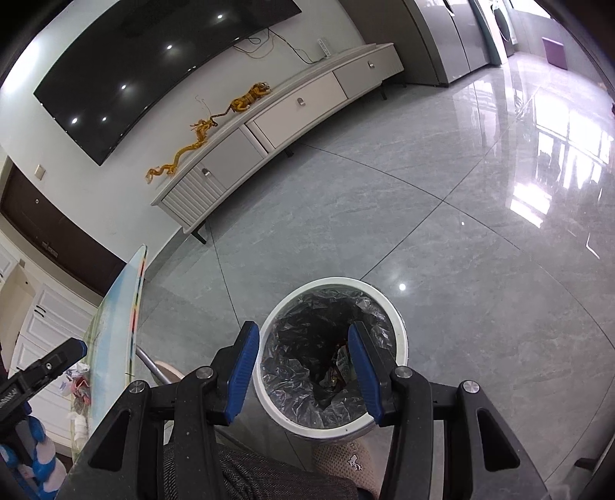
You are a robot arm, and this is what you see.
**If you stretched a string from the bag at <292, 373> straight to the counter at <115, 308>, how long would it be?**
roughly 0.363 m

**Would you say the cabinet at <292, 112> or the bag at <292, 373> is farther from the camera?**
the cabinet

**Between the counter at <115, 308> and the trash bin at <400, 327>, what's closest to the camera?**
the trash bin

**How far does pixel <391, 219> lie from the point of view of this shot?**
roughly 0.718 m

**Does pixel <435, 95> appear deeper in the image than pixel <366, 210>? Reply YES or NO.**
YES

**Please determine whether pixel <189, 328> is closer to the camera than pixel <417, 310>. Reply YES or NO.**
NO

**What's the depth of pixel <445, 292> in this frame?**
roughly 0.512 m

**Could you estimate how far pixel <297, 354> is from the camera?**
roughly 0.412 m

